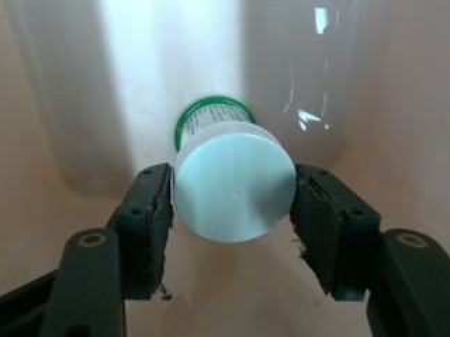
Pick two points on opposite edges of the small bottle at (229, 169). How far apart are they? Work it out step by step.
Real size ≈ 3.2 cm
Opposite edges: (175, 168), (295, 171)
Size in pixels = √((295 − 175)² + (171 − 168)²) = 120 px
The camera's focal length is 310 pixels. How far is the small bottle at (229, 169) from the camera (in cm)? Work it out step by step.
Depth = focal length × real size ÷ size in pixels = 310 × 3.2 ÷ 120 = 8.3 cm
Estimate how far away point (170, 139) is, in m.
0.148
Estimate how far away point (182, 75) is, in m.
0.135
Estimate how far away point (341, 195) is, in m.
0.070
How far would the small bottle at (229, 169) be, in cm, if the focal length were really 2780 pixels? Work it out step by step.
Depth = focal length × real size ÷ size in pixels = 2780 × 3.2 ÷ 120 = 74.1 cm
